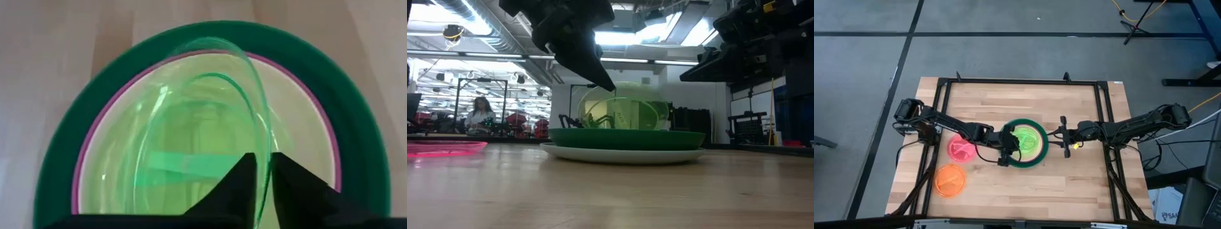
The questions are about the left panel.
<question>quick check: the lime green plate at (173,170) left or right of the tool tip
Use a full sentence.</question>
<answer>The side of the gripper that the lime green plate at (173,170) is on is the left.</answer>
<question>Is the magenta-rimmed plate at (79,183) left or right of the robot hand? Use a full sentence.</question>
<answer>Relative to my fingers, the magenta-rimmed plate at (79,183) is on my left.</answer>
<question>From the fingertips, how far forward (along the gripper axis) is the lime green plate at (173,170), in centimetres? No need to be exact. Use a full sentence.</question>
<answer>Along where the gripper points, the separation between its tips and the lime green plate at (173,170) is 7 centimetres.</answer>
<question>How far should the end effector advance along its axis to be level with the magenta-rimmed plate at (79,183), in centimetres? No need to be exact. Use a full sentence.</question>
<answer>Along where the gripper points, the separation between its tips and the magenta-rimmed plate at (79,183) is 6 centimetres.</answer>
